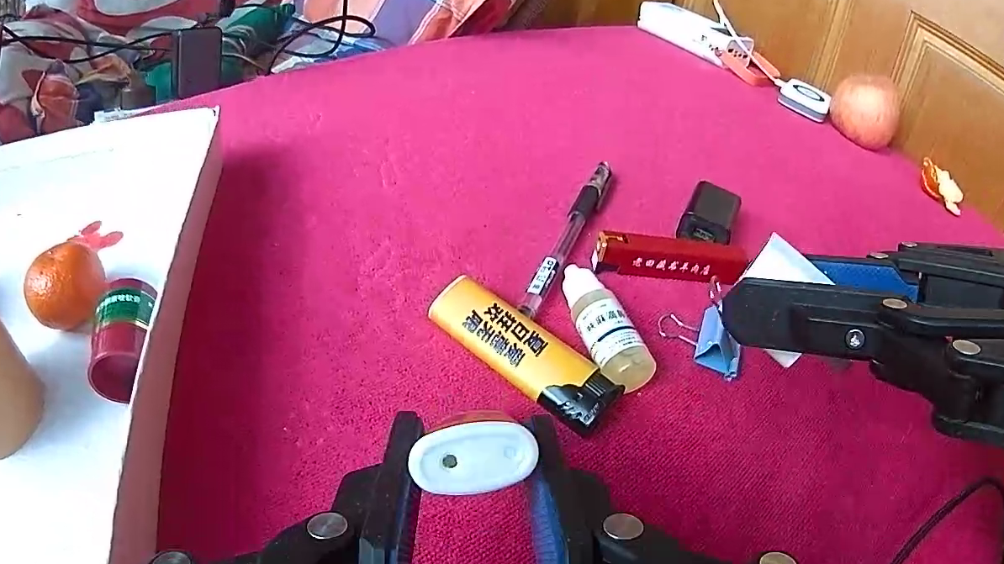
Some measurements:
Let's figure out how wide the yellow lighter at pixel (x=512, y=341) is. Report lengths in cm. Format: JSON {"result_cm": 2.3}
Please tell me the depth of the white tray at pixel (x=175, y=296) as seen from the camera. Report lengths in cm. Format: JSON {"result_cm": 17.6}
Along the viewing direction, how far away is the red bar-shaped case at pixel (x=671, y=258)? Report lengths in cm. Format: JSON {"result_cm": 23.2}
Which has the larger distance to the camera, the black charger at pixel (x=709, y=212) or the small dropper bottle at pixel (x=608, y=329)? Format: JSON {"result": "black charger"}
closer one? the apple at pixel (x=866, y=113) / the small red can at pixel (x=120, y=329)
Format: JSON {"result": "small red can"}
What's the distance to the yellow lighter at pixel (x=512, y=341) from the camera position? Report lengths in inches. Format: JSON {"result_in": 7.4}
